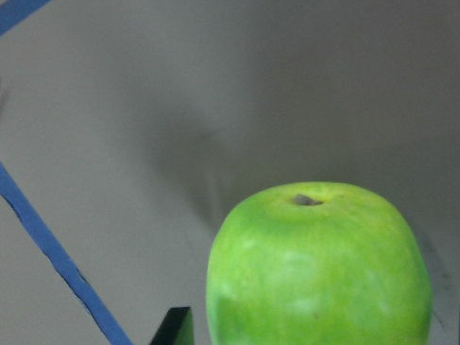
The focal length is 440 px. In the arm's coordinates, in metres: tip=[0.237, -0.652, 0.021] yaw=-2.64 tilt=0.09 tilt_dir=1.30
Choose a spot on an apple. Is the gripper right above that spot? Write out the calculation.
Apple: pixel (319, 293)
Where the gripper would land: (323, 314)
Gap right in the picture ≈ -0.001 m
Gap up in the picture ≈ 0.020 m
Picture right, in the arm's axes = (cos(yaw), sin(yaw)) = (cos(-2.64), sin(-2.64)) = (-0.877, -0.481)
Picture up, in the arm's axes = (-sin(yaw), cos(yaw)) = (0.481, -0.877)
Move = gap right × picture right + gap up × picture up = -0.001 × (-0.877, -0.481) + 0.020 × (0.481, -0.877) = (0.010, -0.017) m
New position = tip + move = (0.237, -0.652) + (0.010, -0.017) = (0.247, -0.669) m
Length of the move = √(0.010² + (-0.017)²) = 0.01972 m
Lined up (within 0.02 m)? 0.01972 < 0.02, so yes
